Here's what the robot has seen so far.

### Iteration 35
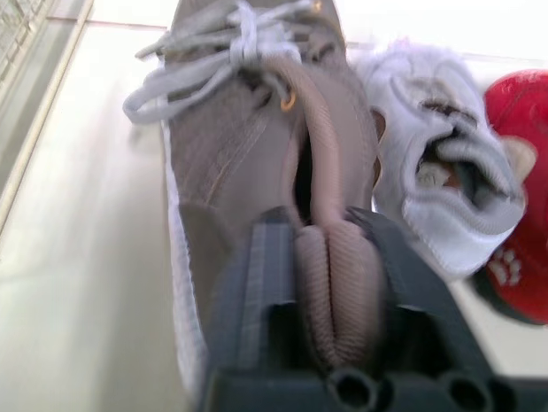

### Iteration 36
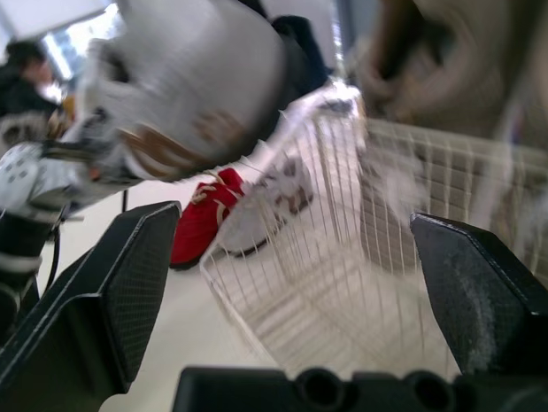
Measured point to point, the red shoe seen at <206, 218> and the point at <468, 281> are 414 millimetres apart.
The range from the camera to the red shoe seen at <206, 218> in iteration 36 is 465 millimetres.
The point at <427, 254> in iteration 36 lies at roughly 93 millimetres from the camera.
